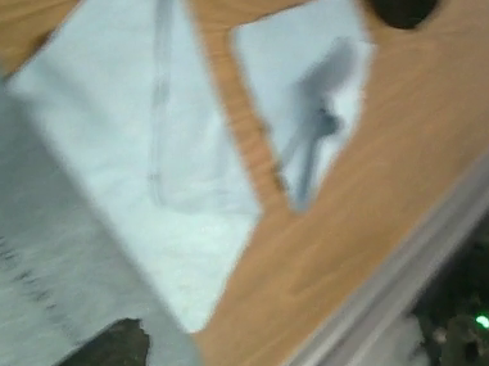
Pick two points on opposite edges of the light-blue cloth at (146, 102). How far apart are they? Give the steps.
Real size ~ 13.8 cm
Edges: (76, 7), (247, 241)
Size in pixels = sqrt((247 - 76)**2 + (241 - 7)**2) = 290 px
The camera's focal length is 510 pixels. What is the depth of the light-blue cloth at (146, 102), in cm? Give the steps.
Distance = focal length * real size / size in pixels = 510 * 13.8 / 290 = 24.3 cm
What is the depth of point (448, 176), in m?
0.461
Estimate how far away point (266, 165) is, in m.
0.286
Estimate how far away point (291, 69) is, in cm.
30.7
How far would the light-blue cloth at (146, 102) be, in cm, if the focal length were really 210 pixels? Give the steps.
Distance = focal length * real size / size in pixels = 210 * 13.8 / 290 = 10.0 cm
